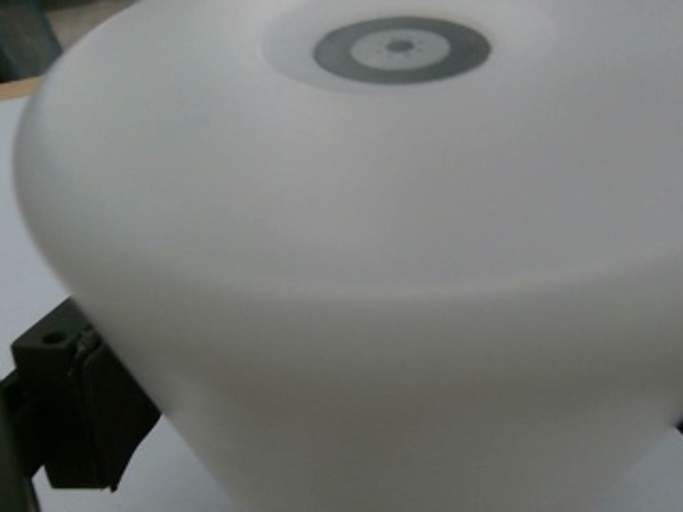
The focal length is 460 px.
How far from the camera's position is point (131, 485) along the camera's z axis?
0.139m

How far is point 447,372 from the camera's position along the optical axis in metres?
0.037

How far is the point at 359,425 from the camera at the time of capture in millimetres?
41

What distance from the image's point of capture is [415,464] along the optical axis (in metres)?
0.044

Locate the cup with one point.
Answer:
(406,265)

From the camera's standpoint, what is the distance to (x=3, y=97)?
36.7cm

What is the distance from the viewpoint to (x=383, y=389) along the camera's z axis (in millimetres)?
38

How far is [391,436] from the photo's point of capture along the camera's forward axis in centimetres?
4.1
